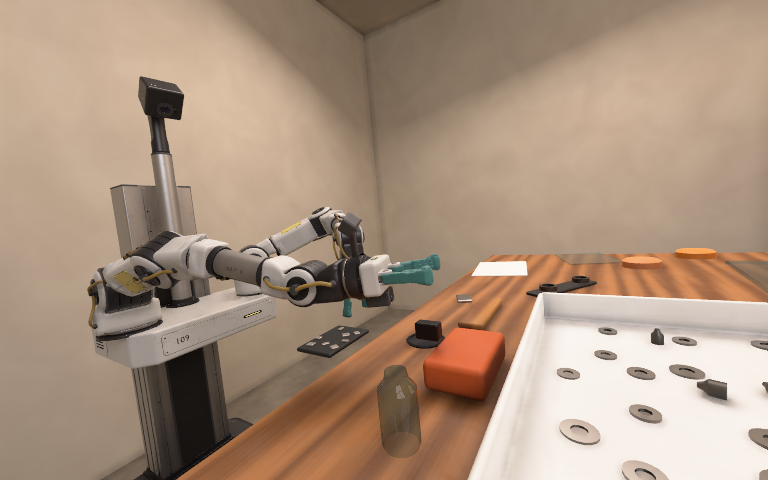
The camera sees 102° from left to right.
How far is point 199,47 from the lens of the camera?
5.721 ft

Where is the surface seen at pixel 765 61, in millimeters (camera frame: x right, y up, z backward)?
(2189, 1024, -1804)

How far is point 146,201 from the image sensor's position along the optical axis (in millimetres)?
939

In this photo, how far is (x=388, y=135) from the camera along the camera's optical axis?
10.213 ft

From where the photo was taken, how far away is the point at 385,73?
10.007ft

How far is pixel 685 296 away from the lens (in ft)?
2.179

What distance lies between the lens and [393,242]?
322.8 cm

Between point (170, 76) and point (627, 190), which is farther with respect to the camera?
point (627, 190)

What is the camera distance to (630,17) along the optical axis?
208.2 centimetres

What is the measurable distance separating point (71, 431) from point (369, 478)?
1.669 meters

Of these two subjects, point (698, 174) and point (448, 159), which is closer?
point (698, 174)

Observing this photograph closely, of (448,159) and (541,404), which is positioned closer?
(541,404)

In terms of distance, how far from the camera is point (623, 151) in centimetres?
218.3

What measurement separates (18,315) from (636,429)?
179.2cm

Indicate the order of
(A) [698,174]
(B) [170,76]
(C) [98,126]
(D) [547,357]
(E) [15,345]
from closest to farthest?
1. (D) [547,357]
2. (E) [15,345]
3. (C) [98,126]
4. (B) [170,76]
5. (A) [698,174]

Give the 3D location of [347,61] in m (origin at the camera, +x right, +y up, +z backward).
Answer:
(-0.336, 1.645, -2.897)

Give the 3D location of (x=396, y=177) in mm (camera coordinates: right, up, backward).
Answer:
(124, 621, -3122)

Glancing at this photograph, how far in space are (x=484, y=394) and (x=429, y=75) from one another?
117.42 inches

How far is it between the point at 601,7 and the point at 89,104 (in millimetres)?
3036

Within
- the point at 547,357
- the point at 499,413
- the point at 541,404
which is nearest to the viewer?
the point at 499,413

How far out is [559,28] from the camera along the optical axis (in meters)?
2.289

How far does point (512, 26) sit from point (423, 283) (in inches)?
111.51

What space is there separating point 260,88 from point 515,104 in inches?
75.14
